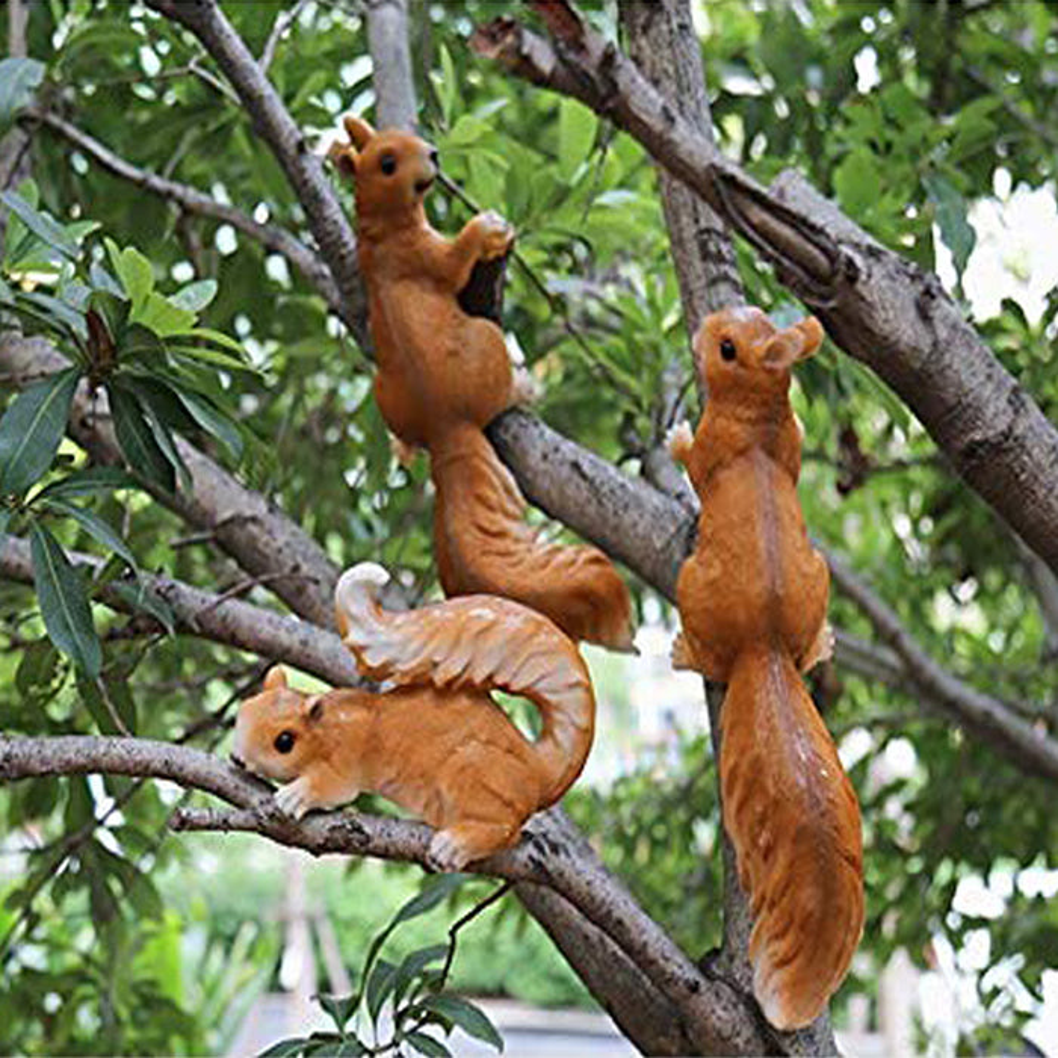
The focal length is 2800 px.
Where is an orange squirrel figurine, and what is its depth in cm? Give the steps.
Position in the image: (768, 659)
Endpoints: (732, 309), (804, 1022)
Size in pixels = sqrt((804 - 732)**2 + (1022 - 309)**2) = 717 px
Physical size ~ 31.5 cm
Distance from the camera = focal length * physical size / size in pixels = 2800 * 31.5 / 717 = 123.0 cm
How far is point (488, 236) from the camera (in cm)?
136.0
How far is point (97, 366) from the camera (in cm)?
125.3
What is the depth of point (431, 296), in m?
1.359
